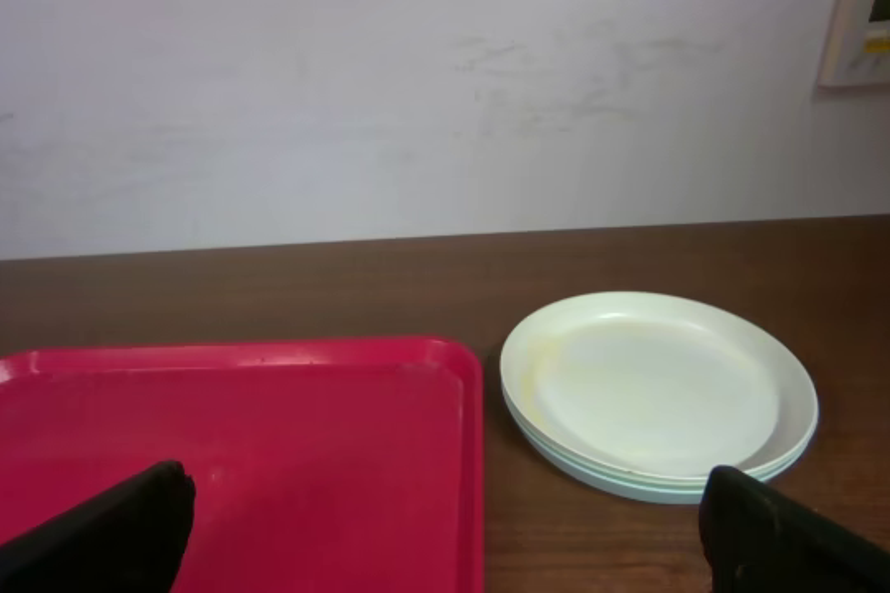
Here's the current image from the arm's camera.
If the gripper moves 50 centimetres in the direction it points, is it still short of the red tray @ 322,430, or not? no
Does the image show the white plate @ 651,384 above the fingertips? yes
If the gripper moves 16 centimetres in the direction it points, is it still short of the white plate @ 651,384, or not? yes
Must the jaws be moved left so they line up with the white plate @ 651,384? no
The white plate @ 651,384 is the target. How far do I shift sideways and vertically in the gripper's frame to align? right: 13.9 centimetres; down: 13.4 centimetres
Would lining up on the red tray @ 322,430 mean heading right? no
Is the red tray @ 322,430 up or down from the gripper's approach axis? down
